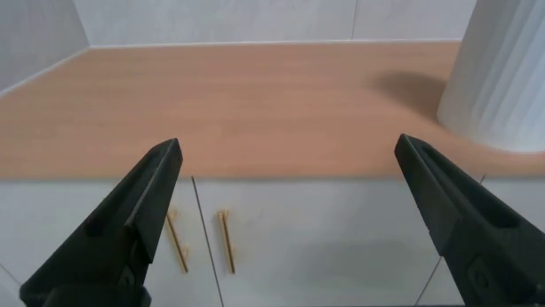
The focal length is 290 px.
Q: Is the spot at (340, 262) or the holder at pixel (509, 71) the nearer one? Return JSON.
A: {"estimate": "holder at pixel (509, 71)"}
Q: Along the viewing direction, how far away is the spot at (234, 12), in metres? Return JSON.
A: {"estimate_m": 0.809}
Q: How far from the camera would you say the spot at (404, 20) is, in metres? Return JSON.
A: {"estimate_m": 0.824}
Q: What depth would a depth sensor at the camera report for the spot at (180, 13), in metres? Return JSON.
A: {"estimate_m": 0.809}
Q: Can you measure the spot at (180, 13) to the holder at pixel (509, 71), in metres? Return JSON.
A: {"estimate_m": 0.773}
